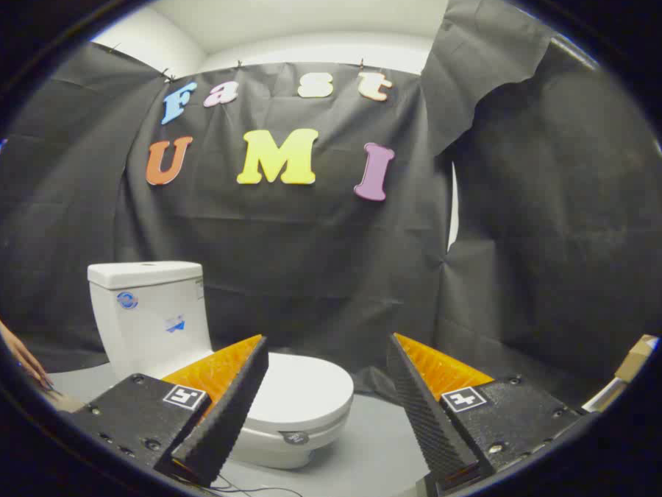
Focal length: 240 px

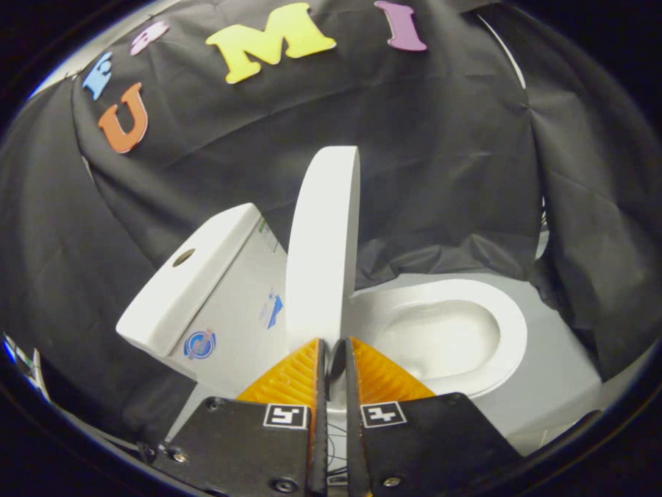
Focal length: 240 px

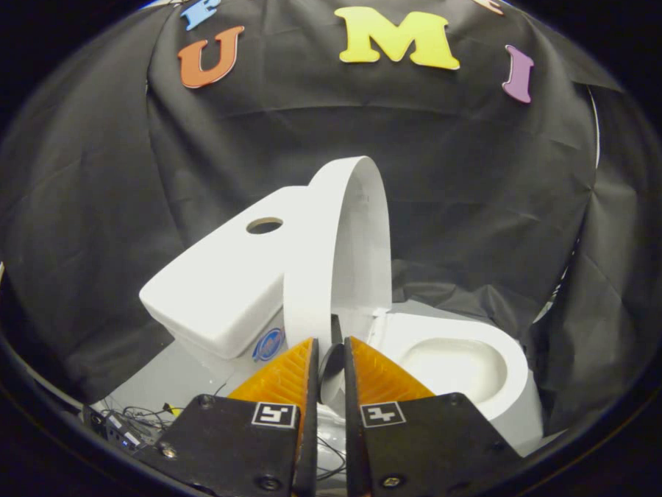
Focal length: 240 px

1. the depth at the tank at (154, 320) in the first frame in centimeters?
44.4 centimetres
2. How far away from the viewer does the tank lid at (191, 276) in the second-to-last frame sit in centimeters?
25.7 centimetres
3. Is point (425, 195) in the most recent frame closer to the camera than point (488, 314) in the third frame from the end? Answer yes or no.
no
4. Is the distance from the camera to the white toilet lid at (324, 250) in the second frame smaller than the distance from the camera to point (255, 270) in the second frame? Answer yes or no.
yes
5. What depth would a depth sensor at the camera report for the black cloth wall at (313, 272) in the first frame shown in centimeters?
113.3 centimetres
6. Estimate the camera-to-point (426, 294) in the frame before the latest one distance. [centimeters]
44.3 centimetres
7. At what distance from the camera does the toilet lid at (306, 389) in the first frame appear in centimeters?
42.1 centimetres
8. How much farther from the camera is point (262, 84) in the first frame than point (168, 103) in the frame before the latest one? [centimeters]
48.9 centimetres
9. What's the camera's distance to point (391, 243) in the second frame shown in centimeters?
106.1 centimetres
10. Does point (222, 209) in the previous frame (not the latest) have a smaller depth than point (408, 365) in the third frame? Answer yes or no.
no
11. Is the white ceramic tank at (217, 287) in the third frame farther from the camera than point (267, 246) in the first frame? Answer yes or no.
no
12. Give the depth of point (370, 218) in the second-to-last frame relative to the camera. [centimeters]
99.5 centimetres
